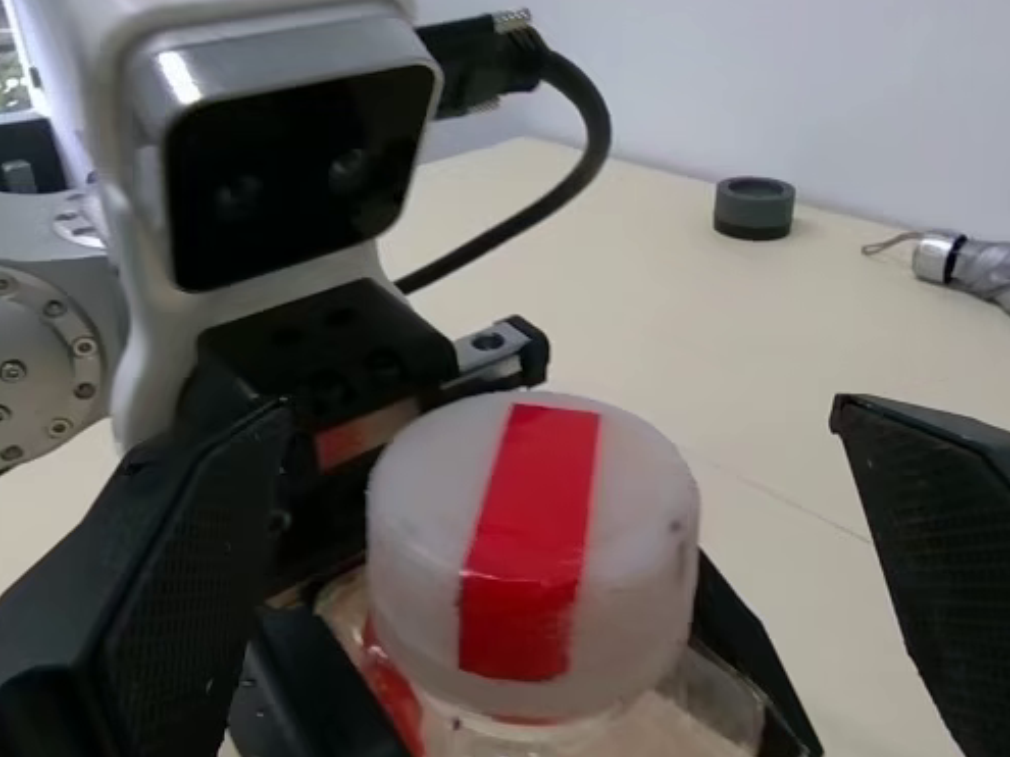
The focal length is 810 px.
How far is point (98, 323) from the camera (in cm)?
18.9
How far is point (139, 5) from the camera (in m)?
0.099
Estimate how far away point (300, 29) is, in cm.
10.8
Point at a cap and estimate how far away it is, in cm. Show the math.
Location: (535, 517)
Endpoints: (368, 556), (696, 556)
Apparent span = 696 - 368 = 328 px
Real span ≈ 3.9 cm
Depth = focal length * real span / apparent span = 810 * 3.9 / 328 = 9.6 cm
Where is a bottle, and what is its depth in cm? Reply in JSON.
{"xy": [513, 621], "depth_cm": 8.4}
